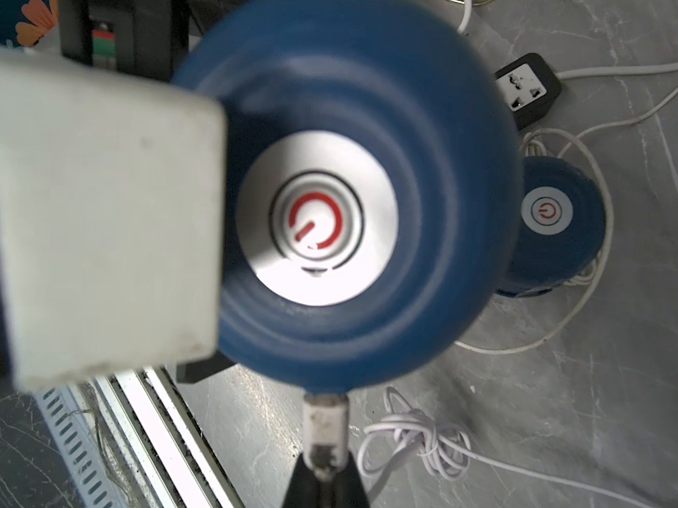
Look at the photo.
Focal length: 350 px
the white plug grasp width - 1.1cm.
